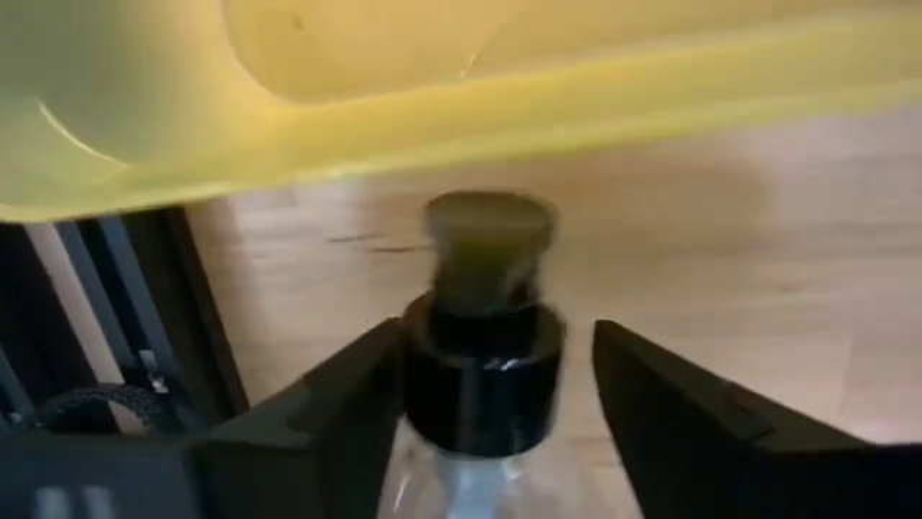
From the image, the width of the black collar located at (x=480, y=353) is estimated at 3 centimeters.
Relative to the camera, the black collar located at (x=480, y=353) sits at a depth of 8 centimeters.
